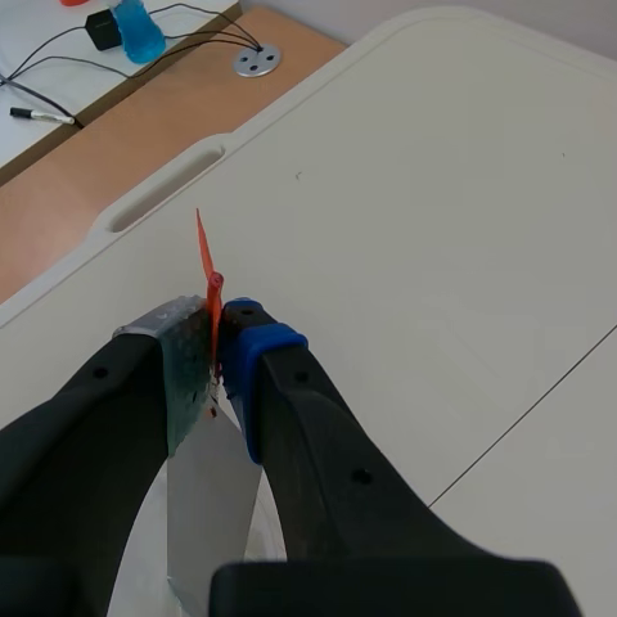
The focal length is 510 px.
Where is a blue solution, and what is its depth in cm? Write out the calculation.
Position in the image: (144, 41)
Endpoints: (122, 37), (154, 21)
Apparent size = sqrt((154 - 122)^2 + (37 - 21)^2) = 36 px
Physical size ≈ 5.7 cm
Distance = focal length * physical size / apparent size = 510 * 5.7 / 36 = 80.8 cm
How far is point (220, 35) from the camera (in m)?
0.840
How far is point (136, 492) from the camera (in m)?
0.096
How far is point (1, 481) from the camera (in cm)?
6.2
